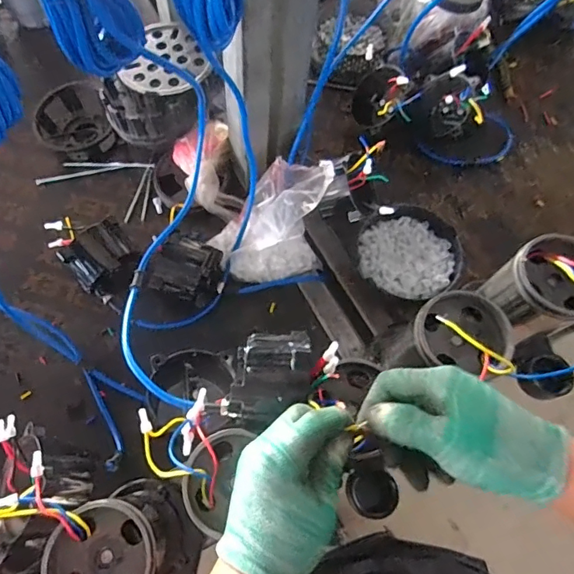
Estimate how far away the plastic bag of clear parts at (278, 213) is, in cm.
63.1
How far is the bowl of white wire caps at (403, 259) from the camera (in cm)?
66.4
